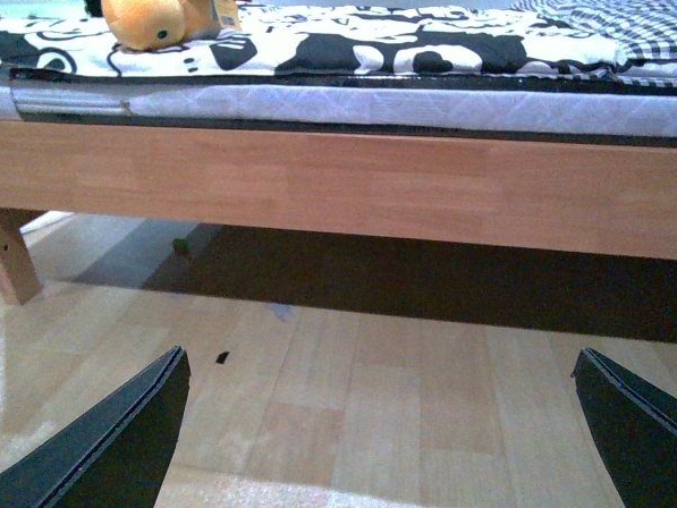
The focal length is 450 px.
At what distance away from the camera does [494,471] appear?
644 millimetres

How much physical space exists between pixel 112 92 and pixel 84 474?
80.7cm

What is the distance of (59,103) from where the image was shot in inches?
30.01

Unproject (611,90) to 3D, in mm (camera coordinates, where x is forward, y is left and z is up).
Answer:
(636, -387, 232)

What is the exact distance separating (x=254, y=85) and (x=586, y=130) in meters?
0.50

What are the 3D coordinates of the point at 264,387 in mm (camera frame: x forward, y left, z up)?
(792, 130, -236)

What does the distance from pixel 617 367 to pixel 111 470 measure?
95 millimetres

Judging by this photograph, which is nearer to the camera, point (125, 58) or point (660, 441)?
point (660, 441)

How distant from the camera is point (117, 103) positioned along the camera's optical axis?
743 millimetres

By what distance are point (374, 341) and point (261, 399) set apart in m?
0.25

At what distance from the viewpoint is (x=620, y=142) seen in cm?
64.7

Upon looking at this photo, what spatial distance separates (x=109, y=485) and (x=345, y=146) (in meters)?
0.66

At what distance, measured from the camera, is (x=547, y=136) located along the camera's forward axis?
0.66m

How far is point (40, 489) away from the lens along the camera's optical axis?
61 mm

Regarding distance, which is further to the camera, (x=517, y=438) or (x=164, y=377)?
(x=517, y=438)

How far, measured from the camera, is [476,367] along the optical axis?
2.706 feet

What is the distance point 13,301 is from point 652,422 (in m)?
1.21

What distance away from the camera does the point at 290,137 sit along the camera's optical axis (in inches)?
27.88

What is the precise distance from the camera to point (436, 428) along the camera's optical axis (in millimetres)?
712

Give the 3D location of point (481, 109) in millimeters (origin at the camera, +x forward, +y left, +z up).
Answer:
(658, -208, 210)
